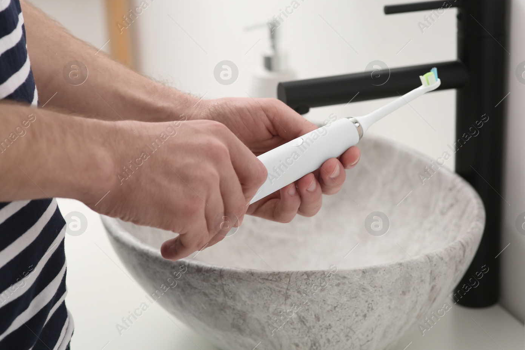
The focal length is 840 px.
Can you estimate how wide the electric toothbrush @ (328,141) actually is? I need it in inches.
1.1 inches
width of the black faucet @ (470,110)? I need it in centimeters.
19.7 centimeters
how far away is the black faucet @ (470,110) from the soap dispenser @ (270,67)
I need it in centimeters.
35.7 centimeters
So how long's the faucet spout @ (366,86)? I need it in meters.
0.174 meters
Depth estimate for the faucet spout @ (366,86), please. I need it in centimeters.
77.0 centimeters
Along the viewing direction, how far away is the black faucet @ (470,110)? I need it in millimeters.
802 millimeters
